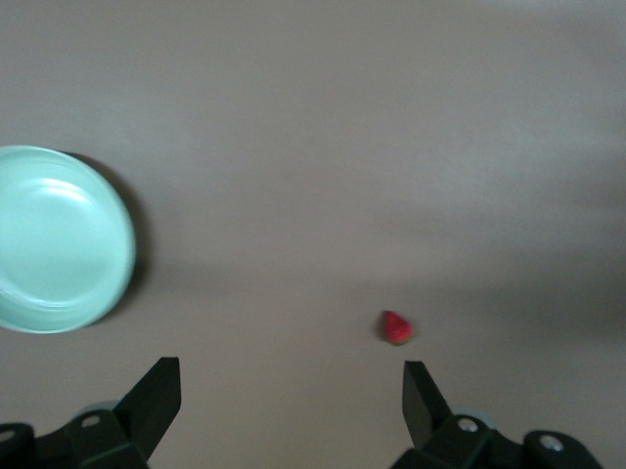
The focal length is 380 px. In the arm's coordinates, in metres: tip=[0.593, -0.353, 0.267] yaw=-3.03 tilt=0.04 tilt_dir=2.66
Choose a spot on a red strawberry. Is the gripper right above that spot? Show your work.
Red strawberry: pixel (398, 329)
Where the gripper would land: (299, 267)
Offset right in the image ≈ 0.111 m
Offset up in the image ≈ -0.072 m
Image right, in the arm's axes = (cos(yaw), sin(yaw)) = (cos(-3.03), sin(-3.03)) = (-0.994, -0.111)
Image up, in the arm's axes = (-sin(yaw), cos(yaw)) = (0.111, -0.994)
Move = offset right · image right + offset up · image up = 0.111 · (-0.994, -0.111) + (-0.072) · (0.111, -0.994) = (-0.118, 0.059) m
Target = tip + move = (0.593, -0.353) + (-0.118, 0.059) = (0.475, -0.294) m
Length of the move = √((-0.118)² + 0.059²) = 0.132 m
Lined up (within 0.02 m)? 0.132 ≥ 0.02, so no
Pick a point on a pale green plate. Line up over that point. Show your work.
Pale green plate: pixel (66, 227)
Where the gripper would land: (299, 267)
Offset right in the image ≈ -0.255 m
Offset up in the image ≈ 0.052 m
Image right, in the arm's axes = (cos(yaw), sin(yaw)) = (cos(-3.03), sin(-3.03)) = (-0.994, -0.111)
Image up, in the arm's axes = (-sin(yaw), cos(yaw)) = (0.111, -0.994)
Move = offset right · image right + offset up · image up = -0.255 · (-0.994, -0.111) + 0.052 · (0.111, -0.994) = (0.259, -0.023) m
Target = tip + move = (0.593, -0.353) + (0.259, -0.023) = (0.852, -0.376) m
Length of the move = √(0.259² + (-0.023)²) = 0.260 m
Lined up before the move (within 0.02 m)? 0.260 ≥ 0.02, so no
